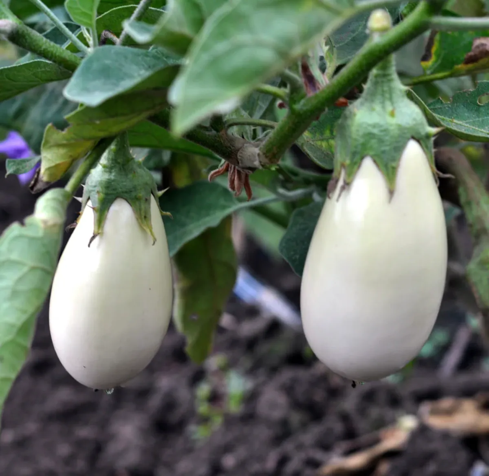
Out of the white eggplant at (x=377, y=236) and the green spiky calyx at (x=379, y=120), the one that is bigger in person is the white eggplant.
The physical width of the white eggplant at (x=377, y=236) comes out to 58 mm.
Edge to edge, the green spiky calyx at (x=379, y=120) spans 43 mm.
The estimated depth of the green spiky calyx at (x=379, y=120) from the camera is 391 mm.
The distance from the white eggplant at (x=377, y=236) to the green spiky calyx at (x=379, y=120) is 51 mm.
